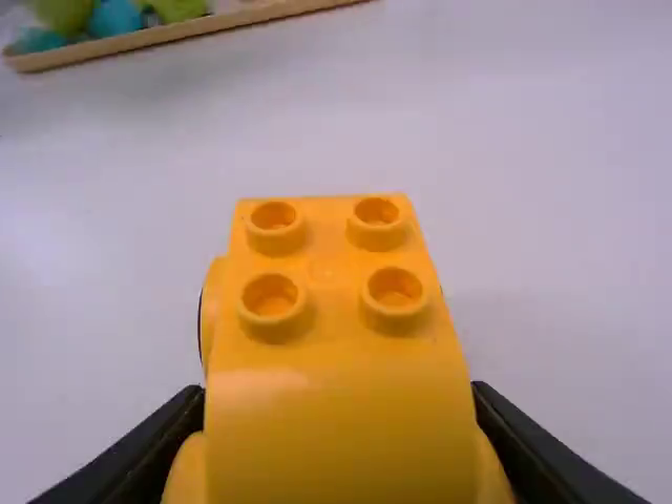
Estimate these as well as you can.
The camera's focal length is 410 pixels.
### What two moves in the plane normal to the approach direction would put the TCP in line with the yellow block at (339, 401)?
Left 0 millimeters / up 29 millimeters.

